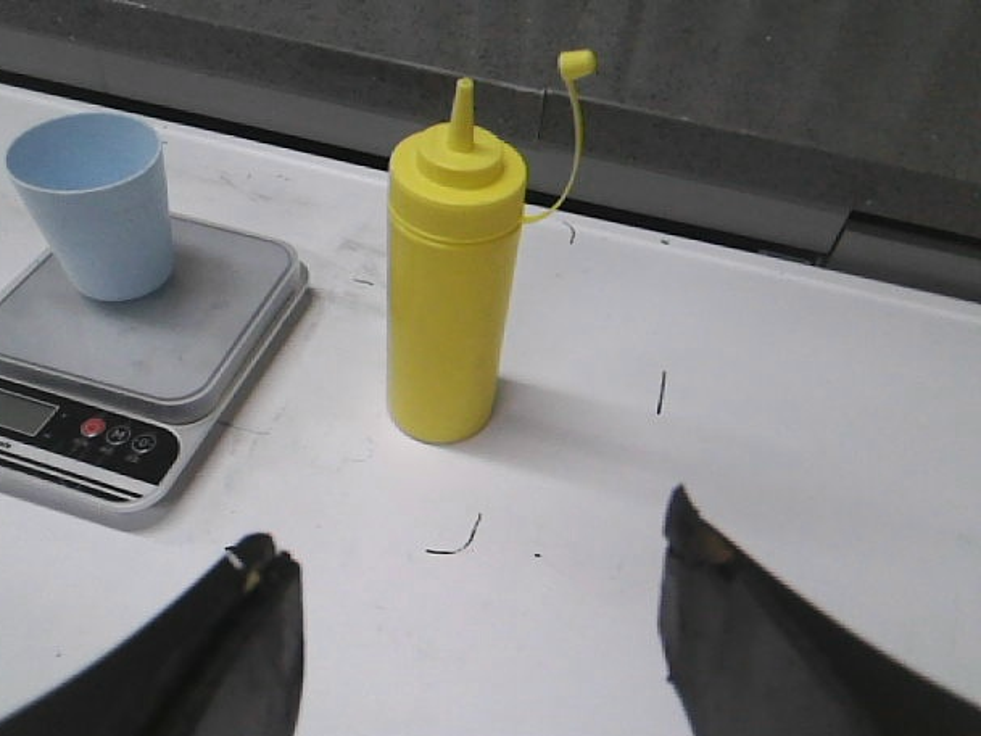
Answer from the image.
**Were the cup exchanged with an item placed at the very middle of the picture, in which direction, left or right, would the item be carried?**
left

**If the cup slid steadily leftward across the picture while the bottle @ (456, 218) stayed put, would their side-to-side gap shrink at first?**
no

